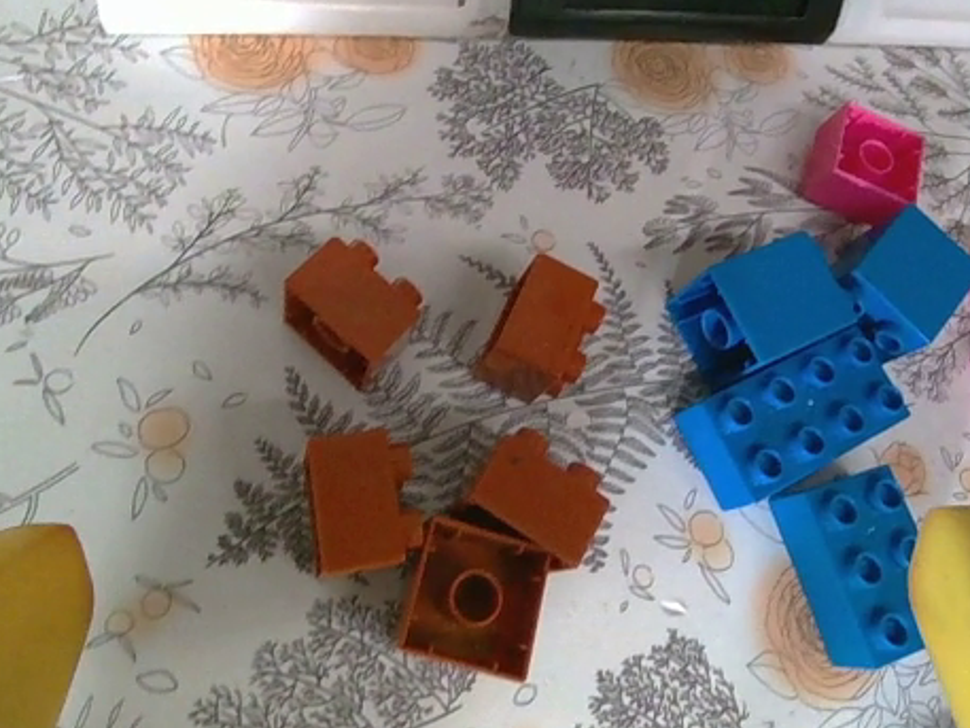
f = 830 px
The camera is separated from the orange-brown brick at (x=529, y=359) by 22cm.
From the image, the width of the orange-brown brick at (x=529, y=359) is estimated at 2cm.
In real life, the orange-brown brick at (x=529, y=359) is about 4cm long.
